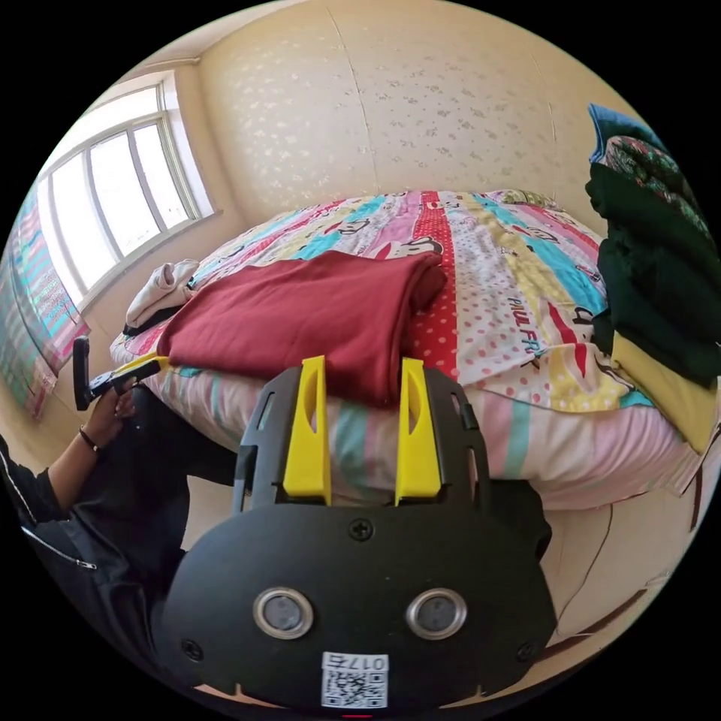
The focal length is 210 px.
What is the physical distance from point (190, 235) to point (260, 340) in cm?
189.6

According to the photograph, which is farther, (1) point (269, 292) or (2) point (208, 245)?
(2) point (208, 245)

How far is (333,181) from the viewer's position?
4.188ft

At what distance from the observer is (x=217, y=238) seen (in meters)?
1.430

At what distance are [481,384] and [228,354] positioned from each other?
30.5 centimetres

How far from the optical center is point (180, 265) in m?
0.621

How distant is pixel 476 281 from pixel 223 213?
2230 mm

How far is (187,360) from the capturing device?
294 millimetres

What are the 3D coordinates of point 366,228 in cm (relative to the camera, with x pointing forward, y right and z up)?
(64.5, 2.4, 48.2)

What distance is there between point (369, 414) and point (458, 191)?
5.725 feet

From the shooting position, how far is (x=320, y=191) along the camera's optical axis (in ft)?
4.440

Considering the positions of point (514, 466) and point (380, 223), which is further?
point (380, 223)

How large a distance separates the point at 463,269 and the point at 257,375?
39.1cm

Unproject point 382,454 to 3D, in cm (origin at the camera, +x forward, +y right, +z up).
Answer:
(18.3, 2.1, -8.0)

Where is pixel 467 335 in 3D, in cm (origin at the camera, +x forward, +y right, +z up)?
(21.8, 12.2, 3.5)

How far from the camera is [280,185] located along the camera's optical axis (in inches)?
53.03

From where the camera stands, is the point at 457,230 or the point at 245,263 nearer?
the point at 457,230

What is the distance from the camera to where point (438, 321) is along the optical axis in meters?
0.244

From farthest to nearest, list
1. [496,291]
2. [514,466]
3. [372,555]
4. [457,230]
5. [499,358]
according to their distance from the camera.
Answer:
1. [457,230]
2. [496,291]
3. [499,358]
4. [514,466]
5. [372,555]

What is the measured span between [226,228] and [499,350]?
228.3cm

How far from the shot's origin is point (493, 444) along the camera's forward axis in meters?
0.159

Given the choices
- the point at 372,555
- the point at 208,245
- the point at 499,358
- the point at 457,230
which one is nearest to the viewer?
the point at 372,555

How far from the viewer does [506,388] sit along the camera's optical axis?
169 millimetres
